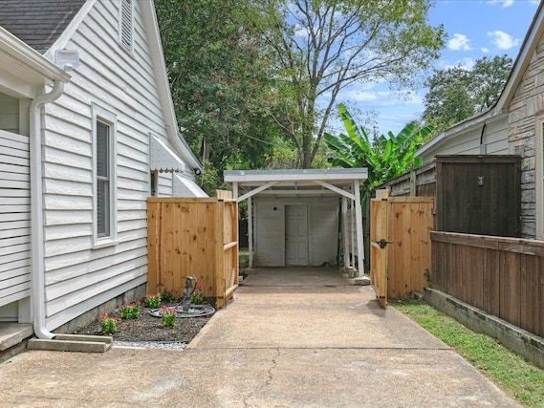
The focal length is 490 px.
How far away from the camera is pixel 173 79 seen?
732 inches

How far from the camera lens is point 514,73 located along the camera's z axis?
769 centimetres

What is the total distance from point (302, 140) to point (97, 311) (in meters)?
17.1

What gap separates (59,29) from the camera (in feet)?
19.1

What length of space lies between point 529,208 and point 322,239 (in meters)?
8.43

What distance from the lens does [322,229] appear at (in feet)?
51.4

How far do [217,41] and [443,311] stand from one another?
13612mm

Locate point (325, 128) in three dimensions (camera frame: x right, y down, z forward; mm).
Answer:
(2443, -3442, 22236)

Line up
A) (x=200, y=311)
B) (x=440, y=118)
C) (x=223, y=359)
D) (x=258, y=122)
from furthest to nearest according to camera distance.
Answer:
1. (x=440, y=118)
2. (x=258, y=122)
3. (x=200, y=311)
4. (x=223, y=359)

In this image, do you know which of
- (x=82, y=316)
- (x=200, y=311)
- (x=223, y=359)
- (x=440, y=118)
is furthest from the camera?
(x=440, y=118)

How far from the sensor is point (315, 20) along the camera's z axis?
2122 centimetres

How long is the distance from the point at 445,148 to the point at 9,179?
33.0 feet

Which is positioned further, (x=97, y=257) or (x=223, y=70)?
(x=223, y=70)

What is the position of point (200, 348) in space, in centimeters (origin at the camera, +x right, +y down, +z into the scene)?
(-81, 163, 554)

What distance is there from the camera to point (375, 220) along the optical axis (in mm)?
9066

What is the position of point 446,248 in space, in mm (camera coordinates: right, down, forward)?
(2865, 740, 7976)

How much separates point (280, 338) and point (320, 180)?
594 cm

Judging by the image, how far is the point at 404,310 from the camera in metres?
7.93

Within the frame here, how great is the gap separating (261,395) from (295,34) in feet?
63.7

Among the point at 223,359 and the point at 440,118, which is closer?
the point at 223,359

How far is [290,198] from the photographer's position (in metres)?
15.6

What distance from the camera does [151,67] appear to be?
9.83 meters

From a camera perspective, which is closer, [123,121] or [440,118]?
[123,121]
